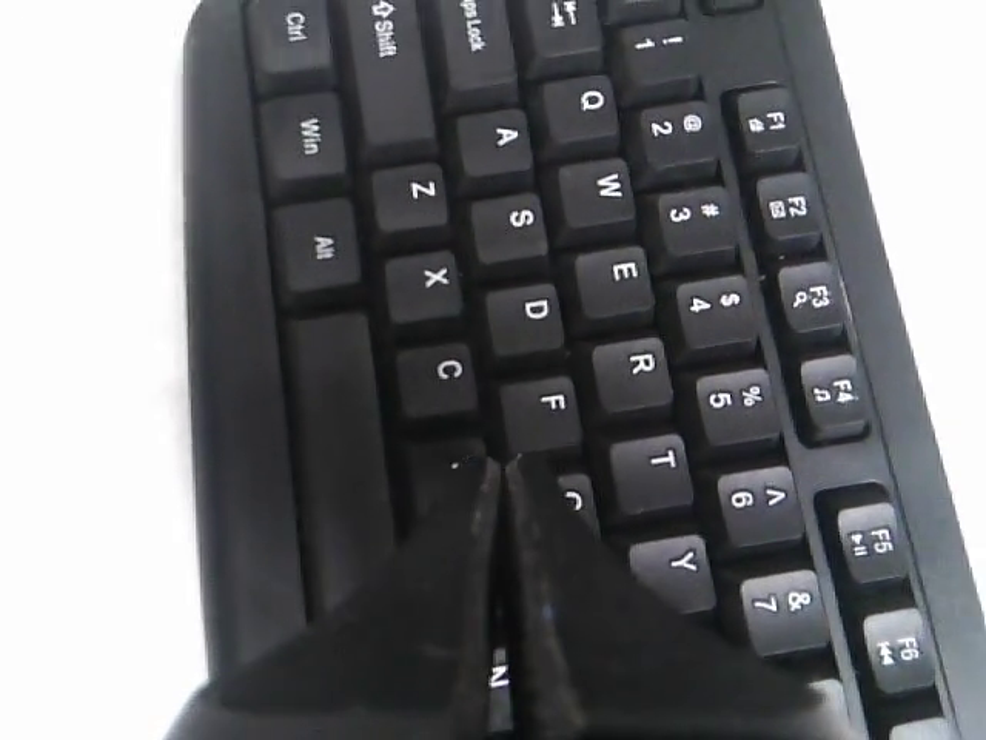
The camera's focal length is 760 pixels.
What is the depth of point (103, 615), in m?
0.156
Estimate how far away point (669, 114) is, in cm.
15.8
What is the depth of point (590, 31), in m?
0.161
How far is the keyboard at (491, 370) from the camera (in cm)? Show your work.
Real span ≈ 14.6 cm
Edge pixels: (190, 370), (915, 370)
Span in pixels = 915 - 190 = 725 px
Depth = focal length × real span / span in pixels = 760 × 14.6 / 725 = 15.3 cm
